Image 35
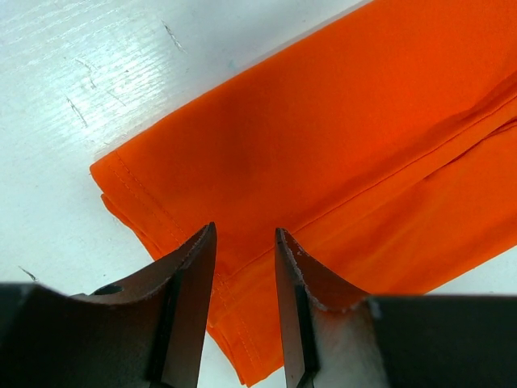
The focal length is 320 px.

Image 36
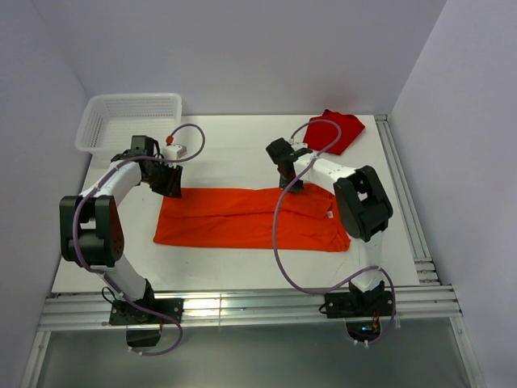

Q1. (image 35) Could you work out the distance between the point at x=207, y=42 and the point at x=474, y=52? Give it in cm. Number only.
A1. 15.8

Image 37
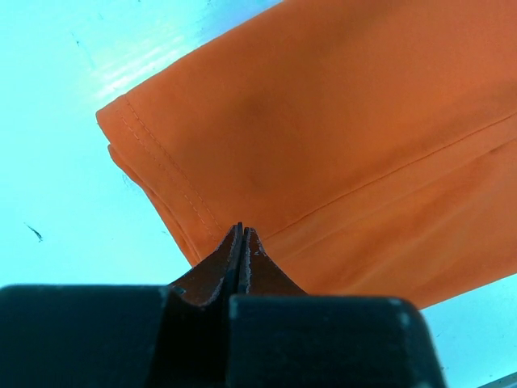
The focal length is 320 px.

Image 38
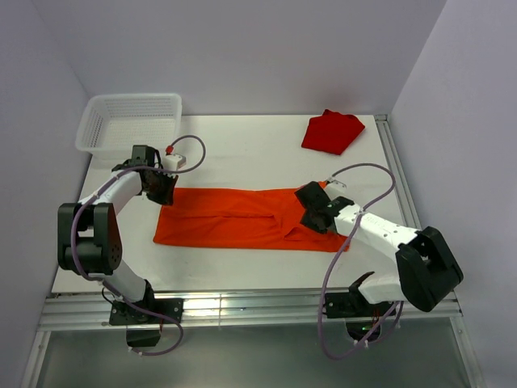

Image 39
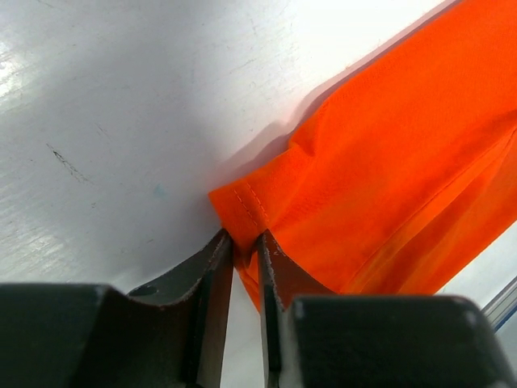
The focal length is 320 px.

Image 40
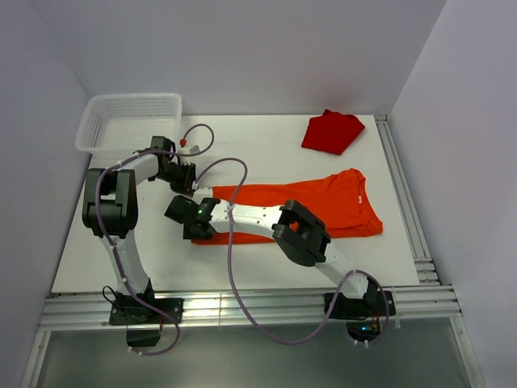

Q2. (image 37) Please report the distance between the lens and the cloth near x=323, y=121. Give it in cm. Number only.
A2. 16.5

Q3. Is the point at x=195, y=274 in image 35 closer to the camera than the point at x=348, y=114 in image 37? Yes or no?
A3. yes

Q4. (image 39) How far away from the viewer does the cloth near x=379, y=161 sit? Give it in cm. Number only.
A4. 16.4

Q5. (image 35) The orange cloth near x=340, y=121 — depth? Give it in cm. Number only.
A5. 18.8

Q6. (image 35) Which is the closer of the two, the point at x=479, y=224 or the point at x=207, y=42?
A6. point at x=207, y=42

